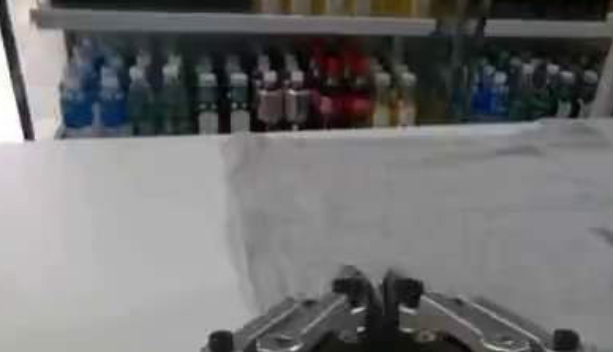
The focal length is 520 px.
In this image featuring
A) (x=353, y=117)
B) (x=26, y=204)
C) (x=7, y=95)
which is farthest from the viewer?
(x=7, y=95)

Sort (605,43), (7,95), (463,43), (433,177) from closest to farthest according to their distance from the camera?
(433,177), (463,43), (605,43), (7,95)

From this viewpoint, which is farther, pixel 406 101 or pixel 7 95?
pixel 7 95

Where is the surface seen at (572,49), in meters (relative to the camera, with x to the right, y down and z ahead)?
(0.834, -0.395, 1.554)

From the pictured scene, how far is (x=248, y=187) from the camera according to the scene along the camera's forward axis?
419mm

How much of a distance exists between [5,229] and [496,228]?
1.119 feet

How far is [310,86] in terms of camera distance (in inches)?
51.21

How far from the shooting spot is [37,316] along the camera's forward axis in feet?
0.97

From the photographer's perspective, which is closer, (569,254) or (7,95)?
(569,254)

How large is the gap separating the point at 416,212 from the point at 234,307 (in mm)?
162

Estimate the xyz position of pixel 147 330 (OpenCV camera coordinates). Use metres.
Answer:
(-0.084, 0.082, 0.287)

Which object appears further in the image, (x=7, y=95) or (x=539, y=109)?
(x=7, y=95)

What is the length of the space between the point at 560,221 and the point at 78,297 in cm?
33.9

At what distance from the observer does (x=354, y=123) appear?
135.9 centimetres

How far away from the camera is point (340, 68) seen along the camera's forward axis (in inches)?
50.60

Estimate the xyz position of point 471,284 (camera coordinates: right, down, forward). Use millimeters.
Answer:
(106, 69, 327)

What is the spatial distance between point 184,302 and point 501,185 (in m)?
0.28

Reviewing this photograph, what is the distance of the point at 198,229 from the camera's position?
1.203ft

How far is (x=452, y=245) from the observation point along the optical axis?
0.36 metres

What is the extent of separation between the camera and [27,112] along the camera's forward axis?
112.1cm

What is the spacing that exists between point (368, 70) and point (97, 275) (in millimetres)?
1064

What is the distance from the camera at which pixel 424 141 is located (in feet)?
1.66

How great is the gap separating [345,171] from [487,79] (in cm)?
109.1
